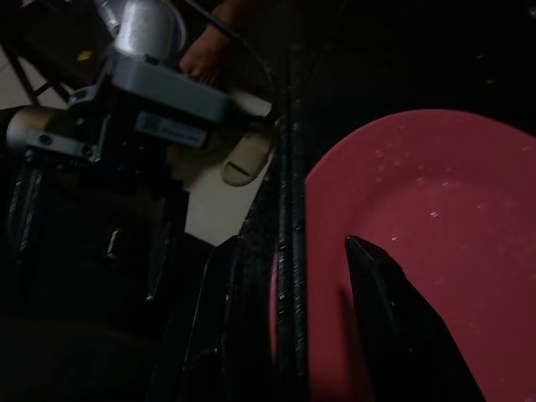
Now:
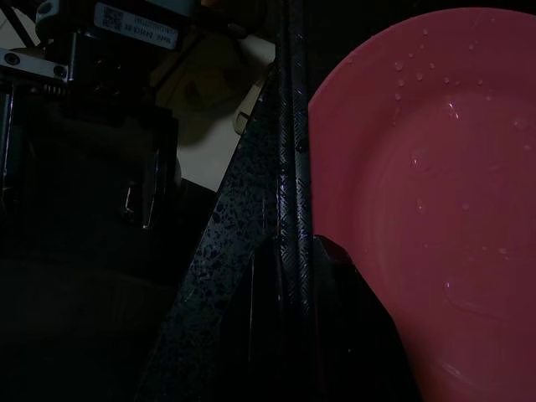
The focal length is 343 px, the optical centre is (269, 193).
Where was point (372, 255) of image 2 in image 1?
hidden
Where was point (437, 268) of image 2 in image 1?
hidden
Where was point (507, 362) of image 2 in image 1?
out of view
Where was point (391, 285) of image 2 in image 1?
hidden
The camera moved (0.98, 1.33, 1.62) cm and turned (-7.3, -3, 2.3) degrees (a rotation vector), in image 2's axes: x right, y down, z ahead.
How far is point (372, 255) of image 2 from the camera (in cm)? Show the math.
Match in image 1: hidden, so can't triangulate
Depth by eye ≈ 12.4 cm
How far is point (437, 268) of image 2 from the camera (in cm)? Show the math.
Match in image 1: hidden, so can't triangulate
Depth by eye ≈ 13.5 cm
